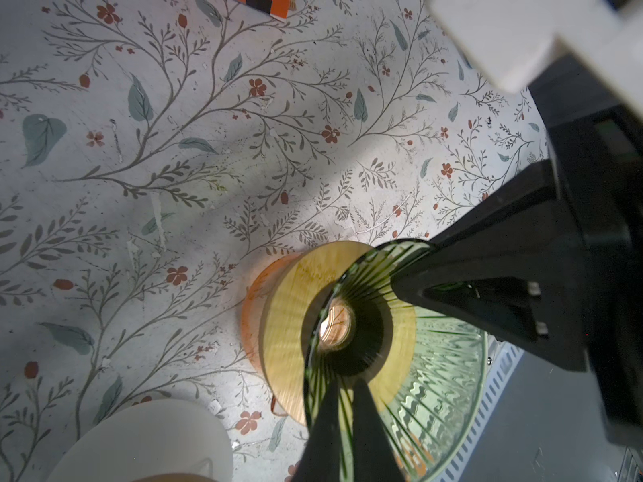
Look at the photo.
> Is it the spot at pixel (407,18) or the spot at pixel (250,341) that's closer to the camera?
the spot at pixel (250,341)
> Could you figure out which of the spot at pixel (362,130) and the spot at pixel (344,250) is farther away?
the spot at pixel (362,130)
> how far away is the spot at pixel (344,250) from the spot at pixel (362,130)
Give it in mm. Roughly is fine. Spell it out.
one hundred seventy-six millimetres
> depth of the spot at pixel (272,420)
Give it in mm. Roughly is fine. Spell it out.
two hundred thirty-three millimetres
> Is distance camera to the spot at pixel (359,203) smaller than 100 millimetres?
no
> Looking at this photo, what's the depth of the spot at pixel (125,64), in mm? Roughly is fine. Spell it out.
two hundred eleven millimetres
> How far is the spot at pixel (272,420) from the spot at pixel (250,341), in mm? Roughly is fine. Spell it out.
sixty-nine millimetres
